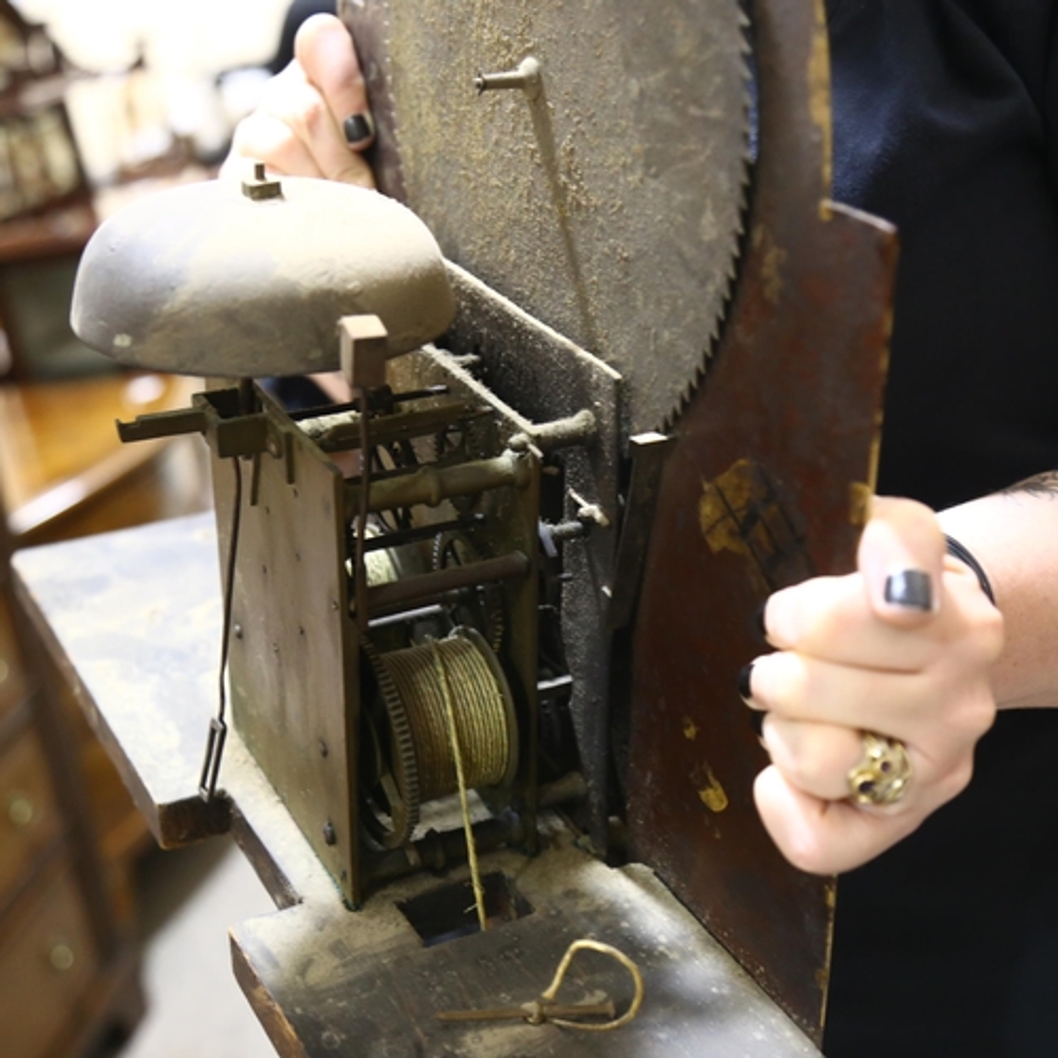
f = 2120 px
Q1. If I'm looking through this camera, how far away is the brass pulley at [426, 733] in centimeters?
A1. Somewhere near 68.7 cm.

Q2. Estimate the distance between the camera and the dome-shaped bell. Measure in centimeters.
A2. Around 62.2 cm.

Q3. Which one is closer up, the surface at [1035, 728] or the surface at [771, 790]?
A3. The surface at [771, 790], I think.

